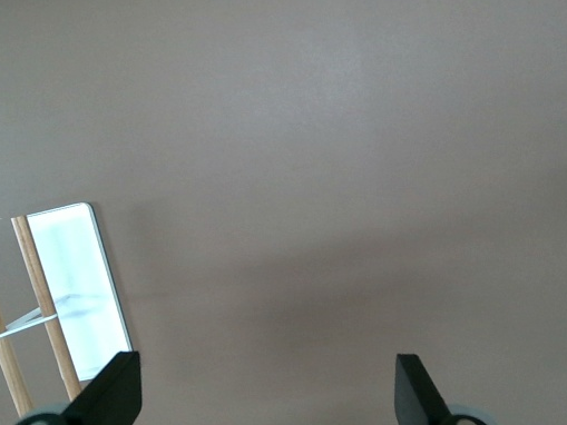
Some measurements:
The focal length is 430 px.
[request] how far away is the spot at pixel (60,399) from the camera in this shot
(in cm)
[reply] roughly 63.0cm
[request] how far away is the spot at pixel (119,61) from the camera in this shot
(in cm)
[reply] roughly 54.6cm
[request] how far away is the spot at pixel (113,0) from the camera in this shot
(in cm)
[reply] roughly 53.5cm
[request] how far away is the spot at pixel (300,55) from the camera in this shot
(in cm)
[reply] roughly 52.3cm
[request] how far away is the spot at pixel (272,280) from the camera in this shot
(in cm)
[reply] roughly 57.1cm
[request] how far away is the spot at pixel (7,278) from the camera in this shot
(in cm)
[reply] roughly 60.9cm
